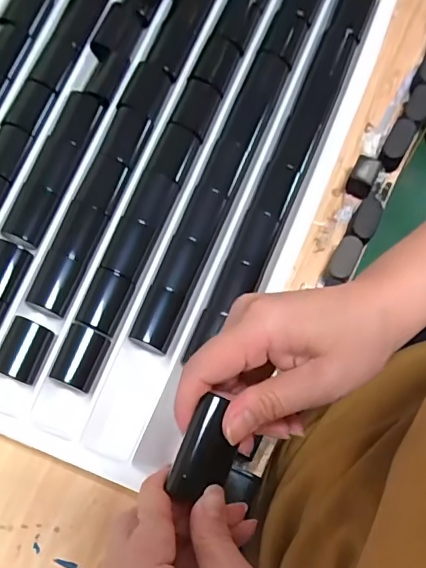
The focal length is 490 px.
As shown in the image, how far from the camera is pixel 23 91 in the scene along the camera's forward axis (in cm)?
49.0

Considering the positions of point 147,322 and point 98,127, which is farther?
point 98,127

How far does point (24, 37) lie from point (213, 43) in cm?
17.1

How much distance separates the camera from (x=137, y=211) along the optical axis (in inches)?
16.99

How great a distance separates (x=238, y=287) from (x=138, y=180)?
123 millimetres

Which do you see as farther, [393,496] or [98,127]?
[98,127]

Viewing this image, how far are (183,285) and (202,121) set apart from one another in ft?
0.483

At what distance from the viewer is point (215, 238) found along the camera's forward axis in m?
0.431

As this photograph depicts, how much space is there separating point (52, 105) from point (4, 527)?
364mm

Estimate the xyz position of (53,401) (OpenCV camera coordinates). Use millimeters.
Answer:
(-125, 93, 365)

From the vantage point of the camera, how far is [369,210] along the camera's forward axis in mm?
461

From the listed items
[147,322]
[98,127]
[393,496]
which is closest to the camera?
[393,496]

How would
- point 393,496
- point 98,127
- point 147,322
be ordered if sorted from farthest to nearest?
point 98,127
point 147,322
point 393,496

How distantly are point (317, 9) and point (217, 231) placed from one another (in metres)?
0.236

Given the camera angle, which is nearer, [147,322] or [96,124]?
[147,322]

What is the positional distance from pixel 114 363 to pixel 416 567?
26.6 centimetres

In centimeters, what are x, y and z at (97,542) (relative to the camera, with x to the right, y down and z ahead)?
(-8.9, 19.6, 33.1)

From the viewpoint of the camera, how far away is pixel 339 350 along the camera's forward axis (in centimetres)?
25.0

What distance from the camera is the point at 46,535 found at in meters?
0.332

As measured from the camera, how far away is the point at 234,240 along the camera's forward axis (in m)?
0.425

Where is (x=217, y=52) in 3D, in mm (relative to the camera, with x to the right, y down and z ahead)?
(-1, -182, 507)

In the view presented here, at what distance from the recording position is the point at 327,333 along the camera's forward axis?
25.1 centimetres

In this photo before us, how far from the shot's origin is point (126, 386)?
1.231ft
